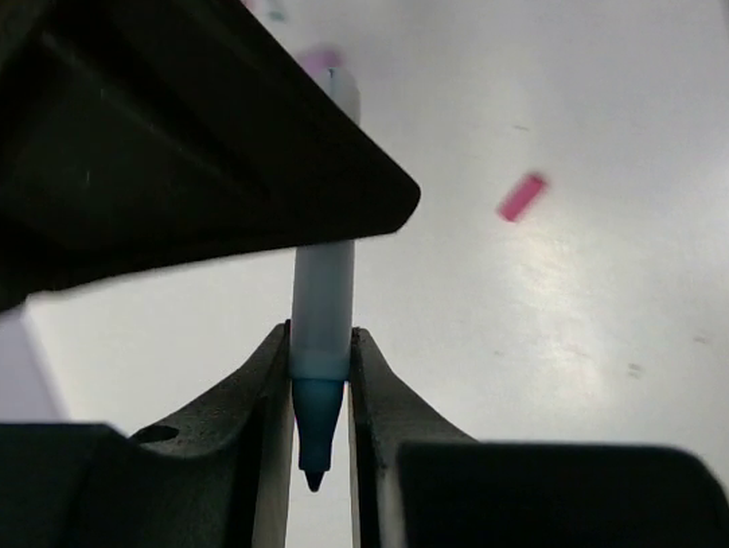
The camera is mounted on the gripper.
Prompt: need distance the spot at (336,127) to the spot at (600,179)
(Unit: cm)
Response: 25.2 centimetres

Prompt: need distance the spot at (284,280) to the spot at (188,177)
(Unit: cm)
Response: 33.0 centimetres

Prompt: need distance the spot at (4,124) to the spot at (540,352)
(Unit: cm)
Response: 32.9 centimetres

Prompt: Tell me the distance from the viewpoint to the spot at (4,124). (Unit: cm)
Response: 8.4 centimetres

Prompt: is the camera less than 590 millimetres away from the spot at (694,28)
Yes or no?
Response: yes

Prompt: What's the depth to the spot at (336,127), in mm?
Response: 106 millimetres

